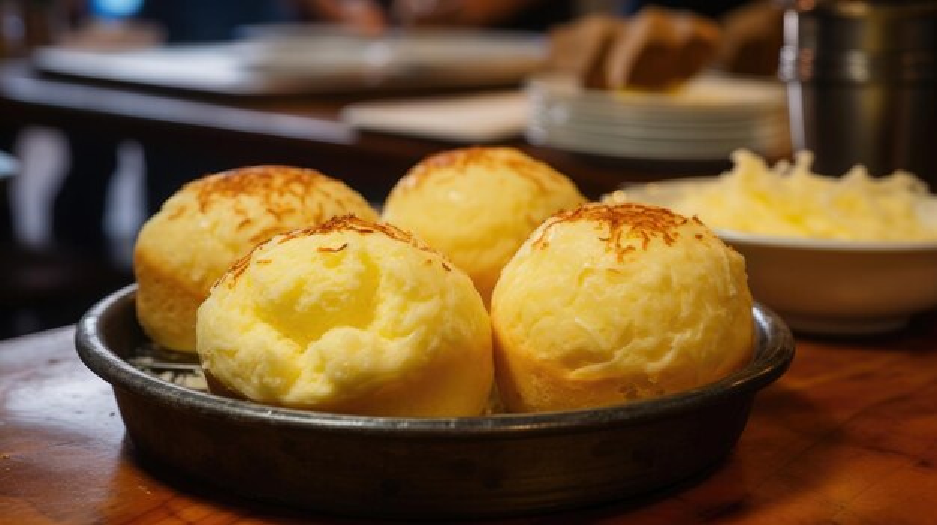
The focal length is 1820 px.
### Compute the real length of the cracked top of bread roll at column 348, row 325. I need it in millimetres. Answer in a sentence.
The estimate for the length of the cracked top of bread roll at column 348, row 325 is 75 millimetres.

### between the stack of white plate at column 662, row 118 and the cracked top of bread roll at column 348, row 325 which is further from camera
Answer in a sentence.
Checking the stack of white plate at column 662, row 118 against the cracked top of bread roll at column 348, row 325, the farther from the camera turns out to be the stack of white plate.

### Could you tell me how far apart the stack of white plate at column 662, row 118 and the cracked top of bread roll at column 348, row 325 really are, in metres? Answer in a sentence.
A string stretched from the stack of white plate at column 662, row 118 to the cracked top of bread roll at column 348, row 325 would measure 0.600 metres.

